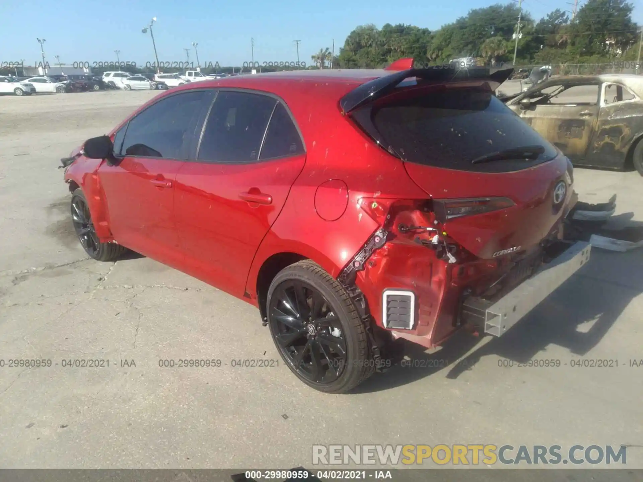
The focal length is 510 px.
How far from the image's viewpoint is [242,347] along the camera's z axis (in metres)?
3.63

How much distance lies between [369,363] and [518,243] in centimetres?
104

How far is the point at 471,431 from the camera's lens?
109 inches

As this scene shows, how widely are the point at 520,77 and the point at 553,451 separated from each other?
22.3 metres

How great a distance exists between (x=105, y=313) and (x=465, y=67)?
3271 millimetres

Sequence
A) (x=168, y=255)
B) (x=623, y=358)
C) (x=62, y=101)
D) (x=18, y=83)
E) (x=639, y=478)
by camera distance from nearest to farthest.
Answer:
1. (x=639, y=478)
2. (x=623, y=358)
3. (x=168, y=255)
4. (x=62, y=101)
5. (x=18, y=83)

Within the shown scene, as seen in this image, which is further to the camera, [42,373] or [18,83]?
[18,83]

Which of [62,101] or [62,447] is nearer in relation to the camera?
[62,447]

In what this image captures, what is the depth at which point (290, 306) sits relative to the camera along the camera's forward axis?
312 centimetres

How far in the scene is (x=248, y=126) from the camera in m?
3.33

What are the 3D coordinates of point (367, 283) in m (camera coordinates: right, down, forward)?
(0.23, 0.21, 2.59)

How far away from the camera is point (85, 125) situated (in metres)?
18.4

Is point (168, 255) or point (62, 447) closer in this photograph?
point (62, 447)

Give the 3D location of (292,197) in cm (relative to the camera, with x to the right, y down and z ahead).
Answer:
(-16, -24, 286)

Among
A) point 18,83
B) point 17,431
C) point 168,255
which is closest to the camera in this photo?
point 17,431

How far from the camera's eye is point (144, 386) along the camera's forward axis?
323cm

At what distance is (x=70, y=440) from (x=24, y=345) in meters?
1.26

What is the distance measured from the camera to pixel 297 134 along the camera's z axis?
2988 mm

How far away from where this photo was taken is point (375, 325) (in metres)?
2.76

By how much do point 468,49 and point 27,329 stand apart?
43.7 metres

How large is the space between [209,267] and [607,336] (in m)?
2.86

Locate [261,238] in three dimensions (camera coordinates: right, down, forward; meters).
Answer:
(-0.36, -0.02, 3.10)

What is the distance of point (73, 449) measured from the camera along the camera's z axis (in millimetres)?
2709
